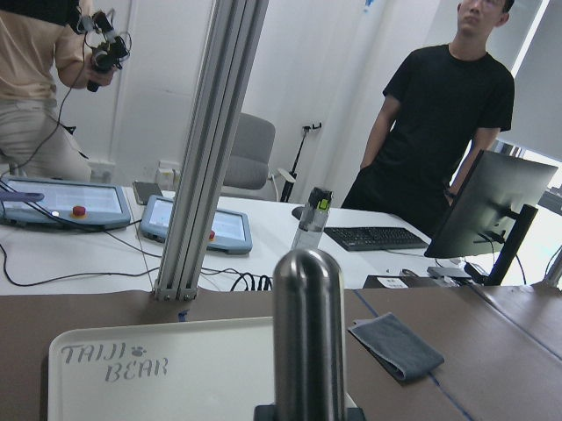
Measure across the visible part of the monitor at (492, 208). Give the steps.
Actual span ≈ 31.5 cm
Edges: (469, 255), (518, 158)
Span in pixels = √((518 - 469)² + (255 - 158)²) = 109 px
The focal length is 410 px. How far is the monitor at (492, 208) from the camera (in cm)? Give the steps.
Distance = focal length · actual span / span in pixels = 410 · 31.5 / 109 = 118.5 cm
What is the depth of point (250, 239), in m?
1.157
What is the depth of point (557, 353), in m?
0.905
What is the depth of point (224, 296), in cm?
73.6
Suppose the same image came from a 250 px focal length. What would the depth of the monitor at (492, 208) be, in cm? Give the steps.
Distance = focal length · actual span / span in pixels = 250 · 31.5 / 109 = 72.2 cm
